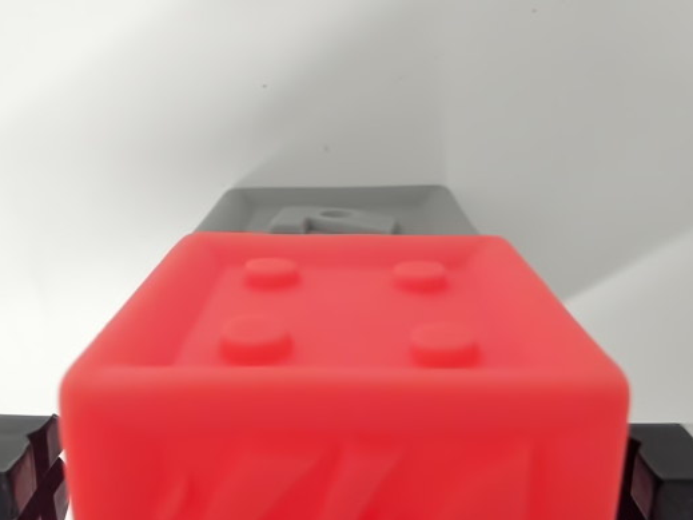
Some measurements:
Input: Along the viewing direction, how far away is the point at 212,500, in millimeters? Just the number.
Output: 67
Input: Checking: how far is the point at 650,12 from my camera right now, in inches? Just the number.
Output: 6.1
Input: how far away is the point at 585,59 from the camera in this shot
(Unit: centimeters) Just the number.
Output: 15.7
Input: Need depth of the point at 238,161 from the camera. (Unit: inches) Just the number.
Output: 6.5
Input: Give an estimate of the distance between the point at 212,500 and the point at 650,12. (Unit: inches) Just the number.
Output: 5.7
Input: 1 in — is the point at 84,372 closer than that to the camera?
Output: no
